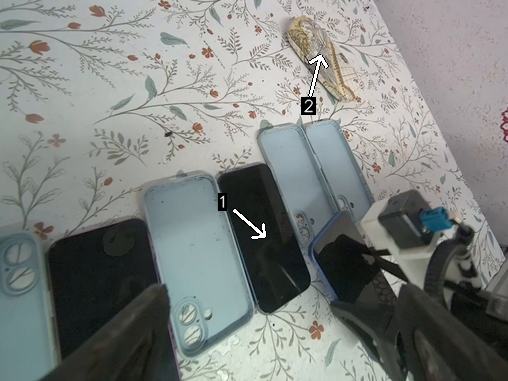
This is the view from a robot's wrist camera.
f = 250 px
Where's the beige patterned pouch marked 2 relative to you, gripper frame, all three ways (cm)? right by 5.4cm, then up by 3.6cm, then forward by 36.9cm
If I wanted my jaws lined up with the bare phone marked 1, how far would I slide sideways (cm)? left by 2.5cm
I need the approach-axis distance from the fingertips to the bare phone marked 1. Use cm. 15.1cm
